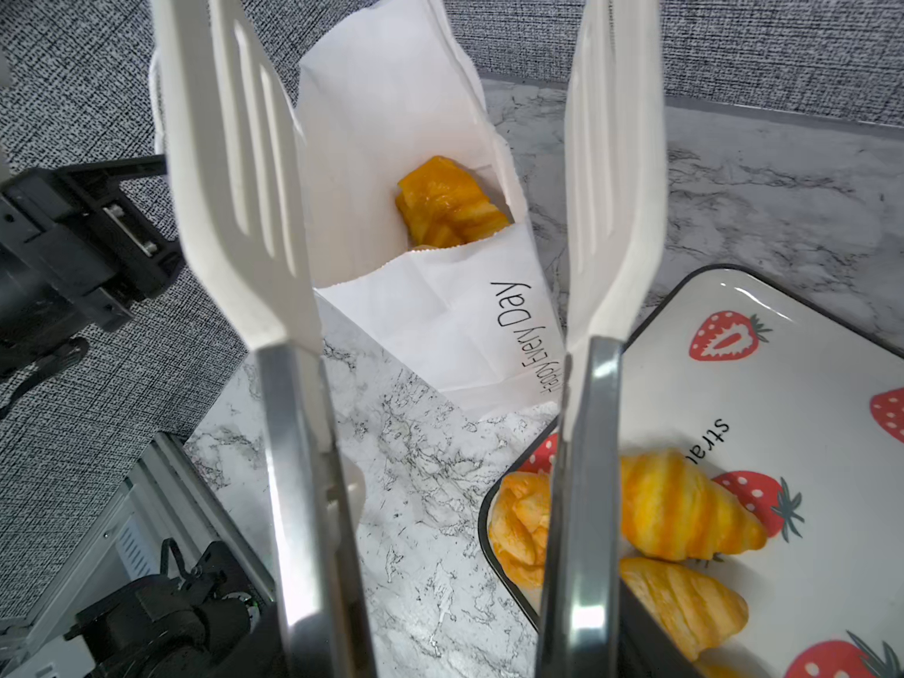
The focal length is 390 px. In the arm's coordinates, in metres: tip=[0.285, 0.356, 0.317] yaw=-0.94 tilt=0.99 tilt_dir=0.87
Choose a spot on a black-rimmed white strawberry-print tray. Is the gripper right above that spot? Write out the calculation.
Black-rimmed white strawberry-print tray: pixel (826, 388)
Going straight down, the gripper lands at: (585, 562)
Gap right in the picture: about 0.213 m
Gap up in the picture: about 0.122 m
Picture right, in the arm's axes = (cos(yaw), sin(yaw)) = (cos(-0.94), sin(-0.94)) = (0.590, -0.808)
Picture up, in the arm's axes = (-sin(yaw), cos(yaw)) = (0.808, 0.590)
Move = gap right * picture right + gap up * picture up = 0.213 * (0.590, -0.808) + 0.122 * (0.808, 0.590) = (0.224, -0.100) m
Target = tip + move = (0.285, 0.356) + (0.224, -0.100) = (0.509, 0.256) m
Distance to move = sqrt(0.224^2 + (-0.100)^2) = 0.245 m
Lined up (within 0.02 m)? 0.245 >= 0.02, so no
